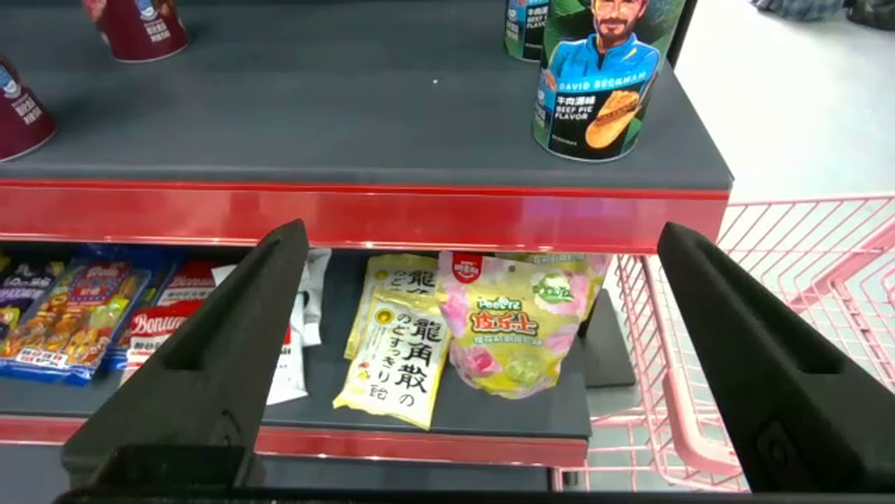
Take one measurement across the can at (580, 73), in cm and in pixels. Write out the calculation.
Physical size ≈ 5.8 cm
Edges: (541, 68), (650, 82)
Size in the image = √((650 − 541)² + (82 − 68)²) = 110 px
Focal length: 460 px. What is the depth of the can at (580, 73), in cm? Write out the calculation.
Depth = focal length × physical size ÷ size in the image = 460 × 5.8 ÷ 110 = 24.3 cm
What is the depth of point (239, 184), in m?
0.28
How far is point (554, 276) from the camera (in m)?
0.50
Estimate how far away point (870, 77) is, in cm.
217.8
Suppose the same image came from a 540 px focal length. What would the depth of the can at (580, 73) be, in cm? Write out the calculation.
Depth = focal length × physical size ÷ size in the image = 540 × 5.8 ÷ 110 = 28.5 cm
